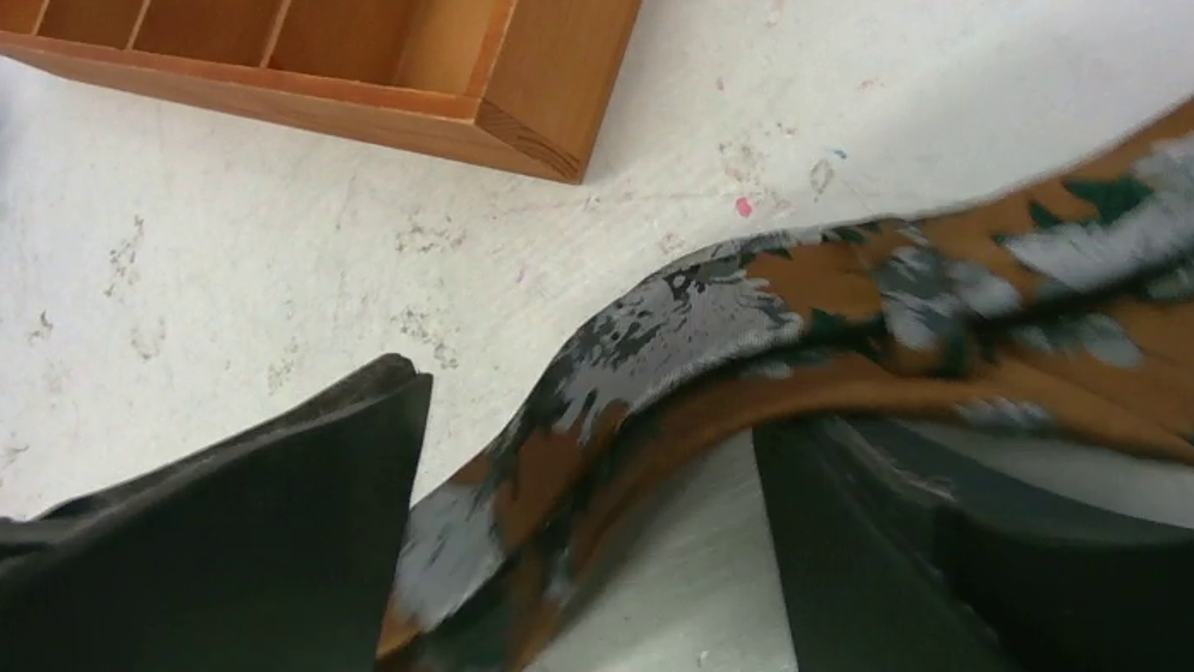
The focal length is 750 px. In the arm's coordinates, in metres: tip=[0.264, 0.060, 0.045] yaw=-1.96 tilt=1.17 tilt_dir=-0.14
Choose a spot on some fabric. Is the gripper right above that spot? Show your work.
Fabric: at (1098, 311)
Going straight down, the gripper lands at: (602, 374)
Gap right in the picture ~ 0.090 m
Gap up in the picture ~ 0.010 m
Picture right, in the arm's axes = (cos(yaw), sin(yaw)) = (cos(-1.96), sin(-1.96)) = (-0.379, -0.925)
Picture up, in the arm's axes = (-sin(yaw), cos(yaw)) = (0.925, -0.379)
Move = gap right * picture right + gap up * picture up = 0.090 * (-0.379, -0.925) + 0.010 * (0.925, -0.379) = (-0.025, -0.087) m
New position = tip + move = (0.264, 0.060) + (-0.025, -0.087) = (0.239, -0.027) m
Length of the move = sqrt((-0.025)**2 + (-0.087)**2) = 0.091 m
Lined up (within 0.02 m)? 0.091 >= 0.02, so no
